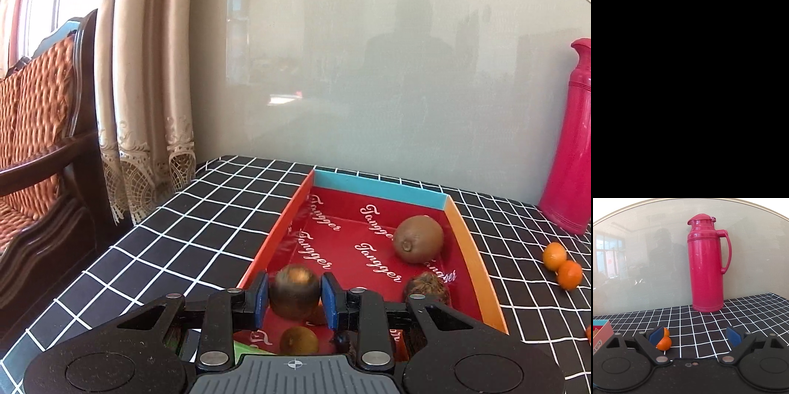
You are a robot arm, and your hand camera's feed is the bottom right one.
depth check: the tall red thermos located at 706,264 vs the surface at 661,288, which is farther the surface at 661,288
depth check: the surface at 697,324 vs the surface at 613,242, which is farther the surface at 613,242
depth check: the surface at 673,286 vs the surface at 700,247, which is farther the surface at 673,286
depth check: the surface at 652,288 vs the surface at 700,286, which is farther the surface at 652,288
